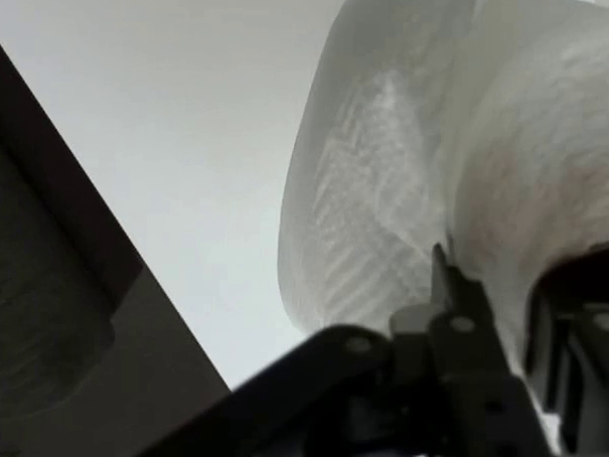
So which is further, pixel (x=463, y=385) or pixel (x=42, y=324)? Tell me briefly. Probably pixel (x=42, y=324).
What's the distance from my viewpoint to pixel (x=4, y=16), in cm? Tell me briefly. 52.3 centimeters or so.
Can you tell how far pixel (x=220, y=356) is from the camera, in cm? Tell me briefly. It's roughly 63.6 centimeters from the lens.
